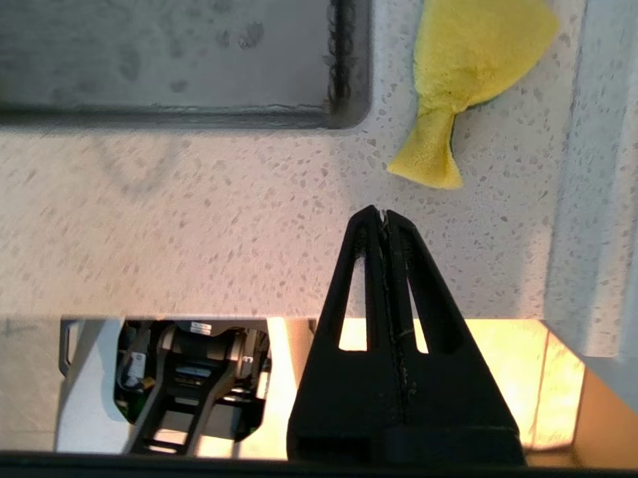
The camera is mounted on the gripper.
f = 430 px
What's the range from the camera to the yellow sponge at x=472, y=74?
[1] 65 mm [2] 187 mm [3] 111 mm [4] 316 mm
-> [2]
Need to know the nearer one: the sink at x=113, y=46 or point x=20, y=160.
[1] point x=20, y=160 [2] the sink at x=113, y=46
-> [1]
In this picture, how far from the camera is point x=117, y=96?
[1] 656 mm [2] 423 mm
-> [2]
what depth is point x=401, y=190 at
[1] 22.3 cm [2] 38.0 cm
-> [1]
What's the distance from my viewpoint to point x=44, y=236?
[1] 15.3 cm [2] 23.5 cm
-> [2]
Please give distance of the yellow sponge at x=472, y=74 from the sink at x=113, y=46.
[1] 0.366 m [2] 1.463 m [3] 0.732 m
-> [1]
